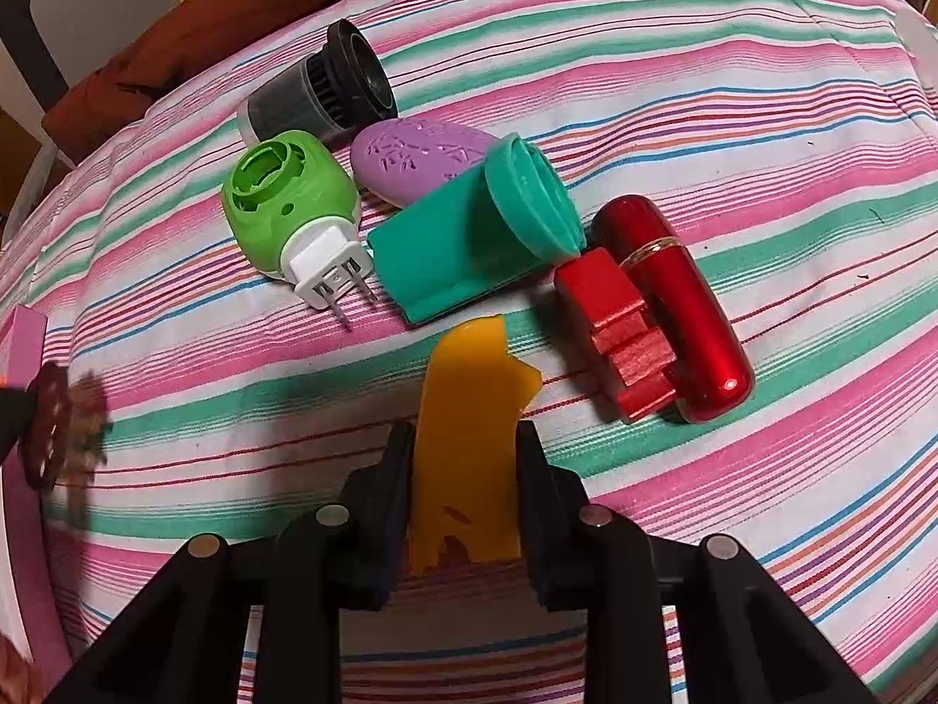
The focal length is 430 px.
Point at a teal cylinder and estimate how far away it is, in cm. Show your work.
Location: (472, 244)
Edge pixels: (446, 182), (500, 289)
Span in pixels = √((500 - 446)² + (289 - 182)²) = 120 px
True span ≈ 3.5 cm
Distance from the camera = focal length × true span / span in pixels = 430 × 3.5 / 120 = 12.5 cm
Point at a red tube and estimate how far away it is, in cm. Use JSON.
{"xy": [674, 300], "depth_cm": 10.7}
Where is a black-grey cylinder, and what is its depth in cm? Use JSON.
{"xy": [322, 87], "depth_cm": 15.7}
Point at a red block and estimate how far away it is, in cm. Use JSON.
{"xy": [618, 332], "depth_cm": 10.3}
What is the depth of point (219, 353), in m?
0.160
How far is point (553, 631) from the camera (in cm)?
9.8
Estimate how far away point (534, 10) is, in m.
0.208
